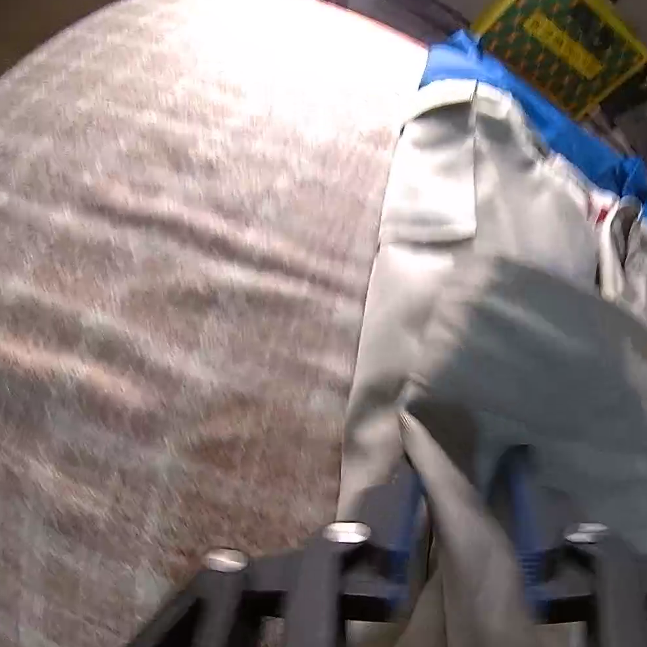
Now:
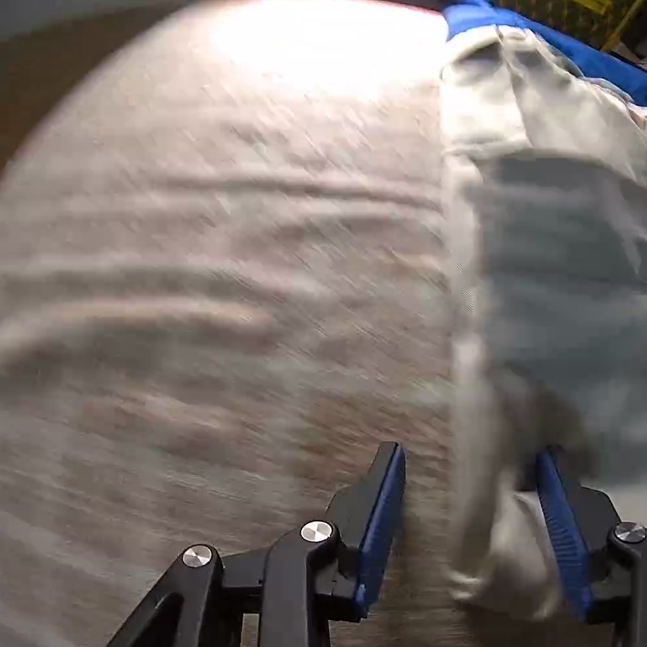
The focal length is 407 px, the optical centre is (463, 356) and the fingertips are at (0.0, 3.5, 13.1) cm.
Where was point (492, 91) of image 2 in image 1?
[450, 162]
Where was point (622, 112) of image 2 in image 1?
[580, 208]
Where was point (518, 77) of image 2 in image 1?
[482, 151]
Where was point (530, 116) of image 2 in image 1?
[482, 200]
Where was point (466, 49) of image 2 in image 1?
[436, 104]
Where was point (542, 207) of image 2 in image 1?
[473, 313]
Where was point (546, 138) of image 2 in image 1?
[493, 228]
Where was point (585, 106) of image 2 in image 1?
[542, 195]
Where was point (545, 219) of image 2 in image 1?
[474, 327]
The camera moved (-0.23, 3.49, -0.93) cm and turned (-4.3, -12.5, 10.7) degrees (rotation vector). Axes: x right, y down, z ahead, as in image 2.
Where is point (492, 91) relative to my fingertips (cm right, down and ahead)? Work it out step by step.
Match in image 1: (450, 162)
Lens distortion: too large to triangulate
Depth ≈ 20.7 cm
Right of the camera ≈ 1.8 cm
Down from the camera ≈ -16.0 cm
From the fingertips = (right, down, depth) − fingertips = (1.8, -16.0, 20.7) − (0.0, 3.5, 13.1) = (1.8, -19.5, 7.6) cm
Between the fingers? no
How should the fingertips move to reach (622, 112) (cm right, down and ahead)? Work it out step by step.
Match in image 1: (580, 208)
Lens distortion: too large to triangulate
Depth ≈ 23.8 cm
Right of the camera ≈ 11.5 cm
Down from the camera ≈ -17.6 cm
From the fingertips = (right, down, depth) − fingertips = (11.5, -17.6, 23.8) − (0.0, 3.5, 13.1) = (11.5, -21.1, 10.7) cm
Between the fingers? no
